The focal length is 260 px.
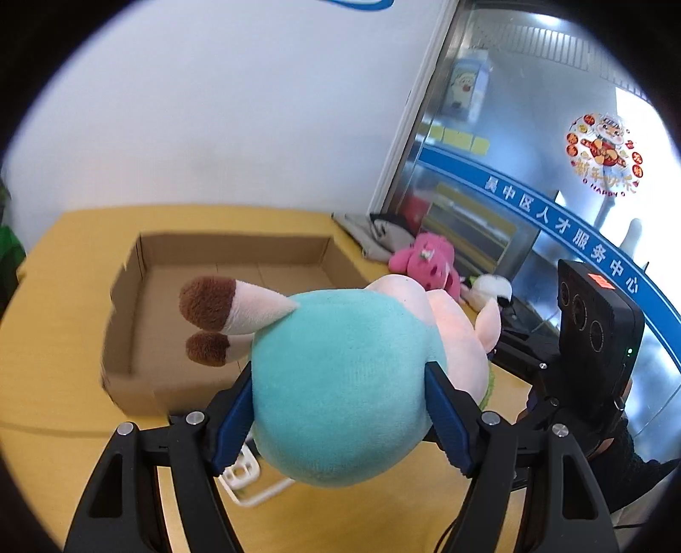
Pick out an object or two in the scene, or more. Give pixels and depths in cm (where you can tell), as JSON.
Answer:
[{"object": "cardboard box", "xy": [140, 272], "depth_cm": 39.2}, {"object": "table", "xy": [51, 340]}]

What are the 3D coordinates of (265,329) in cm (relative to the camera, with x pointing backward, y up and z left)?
(-10.6, -1.5, 3.2)

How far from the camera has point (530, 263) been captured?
707 millimetres

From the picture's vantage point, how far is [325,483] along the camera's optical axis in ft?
0.297

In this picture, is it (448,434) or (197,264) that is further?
(197,264)

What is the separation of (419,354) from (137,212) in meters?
0.935

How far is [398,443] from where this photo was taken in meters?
0.093

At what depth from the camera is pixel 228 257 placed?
517mm

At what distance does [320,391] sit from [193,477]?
0.177 feet

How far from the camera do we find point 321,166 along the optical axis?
95.8cm

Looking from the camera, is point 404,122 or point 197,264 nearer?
point 197,264

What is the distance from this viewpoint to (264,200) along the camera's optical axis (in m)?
0.942

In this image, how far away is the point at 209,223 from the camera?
704 mm

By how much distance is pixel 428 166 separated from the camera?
103.1 cm

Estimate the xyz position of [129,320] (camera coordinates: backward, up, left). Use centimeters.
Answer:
(-32.0, -4.3, 34.4)

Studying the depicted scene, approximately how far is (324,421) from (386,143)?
1.179 meters

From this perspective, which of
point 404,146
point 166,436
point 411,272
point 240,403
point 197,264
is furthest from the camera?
point 404,146

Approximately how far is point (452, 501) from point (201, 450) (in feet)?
1.160
